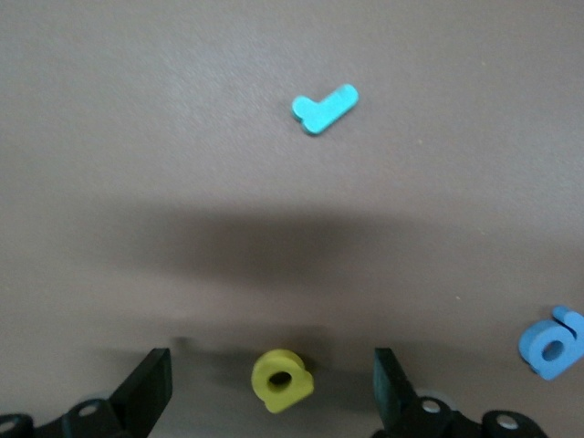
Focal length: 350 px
farther from camera: pixel 138,132 than pixel 561,388? (yes/no)
Answer:
No
Which lies at a shorter distance from the camera: pixel 192,20 or pixel 538,256? Tell me briefly.
Answer:
Pixel 192,20, it seems.
Estimate depth: pixel 489,353. Tell me briefly.
Answer:
The camera is 17.3 centimeters from pixel 489,353.
Looking at this photo, what's the depth of pixel 108,328? Tell me briefly.
Answer:
It's about 15.9 centimeters away.
